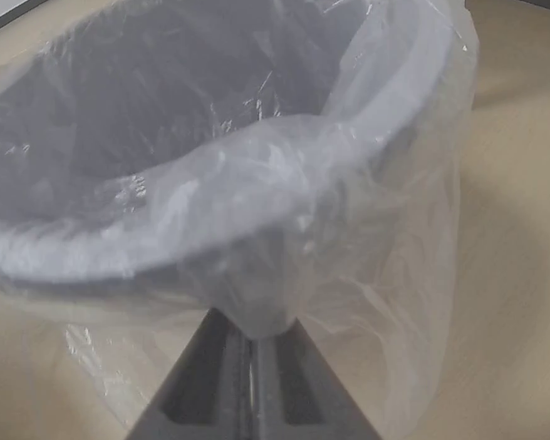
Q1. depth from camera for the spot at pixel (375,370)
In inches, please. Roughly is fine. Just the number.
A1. 10

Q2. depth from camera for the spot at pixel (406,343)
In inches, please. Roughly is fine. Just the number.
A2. 9

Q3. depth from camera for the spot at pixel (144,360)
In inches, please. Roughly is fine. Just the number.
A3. 11

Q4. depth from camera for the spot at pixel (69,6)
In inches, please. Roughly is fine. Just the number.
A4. 55

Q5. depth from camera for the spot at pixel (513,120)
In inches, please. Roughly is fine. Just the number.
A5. 13

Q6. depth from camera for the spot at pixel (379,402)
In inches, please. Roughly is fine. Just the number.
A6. 9

